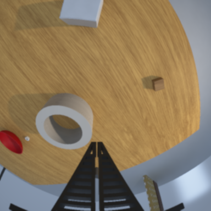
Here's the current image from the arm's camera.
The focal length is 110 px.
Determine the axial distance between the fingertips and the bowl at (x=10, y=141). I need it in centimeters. 11.4
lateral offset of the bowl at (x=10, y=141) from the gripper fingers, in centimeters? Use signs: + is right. -31.4
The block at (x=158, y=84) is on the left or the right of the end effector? right
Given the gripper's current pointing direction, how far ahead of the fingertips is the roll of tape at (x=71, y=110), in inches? 2.4
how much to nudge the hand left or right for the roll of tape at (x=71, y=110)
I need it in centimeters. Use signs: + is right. -4.0
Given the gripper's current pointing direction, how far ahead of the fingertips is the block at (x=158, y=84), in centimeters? 9.3
